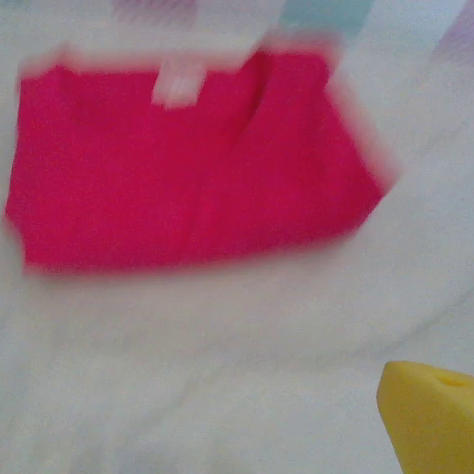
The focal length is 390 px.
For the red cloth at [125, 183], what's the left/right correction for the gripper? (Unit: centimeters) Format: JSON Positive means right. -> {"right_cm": -3.7}
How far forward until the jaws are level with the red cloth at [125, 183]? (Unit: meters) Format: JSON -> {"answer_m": 0.177}
